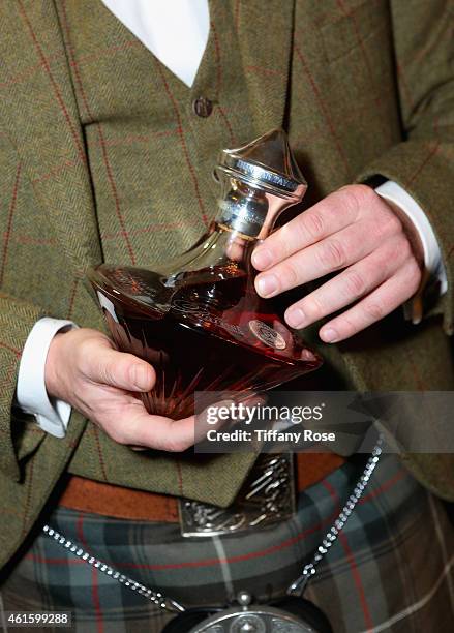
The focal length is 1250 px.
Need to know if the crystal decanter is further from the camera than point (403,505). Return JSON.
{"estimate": false}
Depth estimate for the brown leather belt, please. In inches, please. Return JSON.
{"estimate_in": 44}
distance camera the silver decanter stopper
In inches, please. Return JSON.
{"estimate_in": 35}
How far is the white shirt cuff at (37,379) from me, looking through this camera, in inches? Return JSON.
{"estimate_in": 40}
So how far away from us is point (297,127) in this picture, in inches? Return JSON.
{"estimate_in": 45}
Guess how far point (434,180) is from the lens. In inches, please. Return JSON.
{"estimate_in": 45}
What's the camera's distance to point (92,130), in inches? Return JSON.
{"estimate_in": 42}
